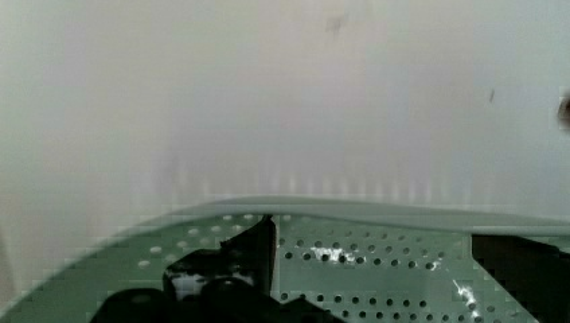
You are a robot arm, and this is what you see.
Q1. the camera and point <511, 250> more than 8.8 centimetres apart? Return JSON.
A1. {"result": true}

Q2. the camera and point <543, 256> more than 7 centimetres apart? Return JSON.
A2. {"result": true}

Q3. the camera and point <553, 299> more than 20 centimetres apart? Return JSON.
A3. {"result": false}

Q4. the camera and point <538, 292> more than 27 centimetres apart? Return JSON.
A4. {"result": false}

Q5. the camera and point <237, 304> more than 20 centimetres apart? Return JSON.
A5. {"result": false}

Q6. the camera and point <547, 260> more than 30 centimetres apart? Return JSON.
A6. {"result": false}

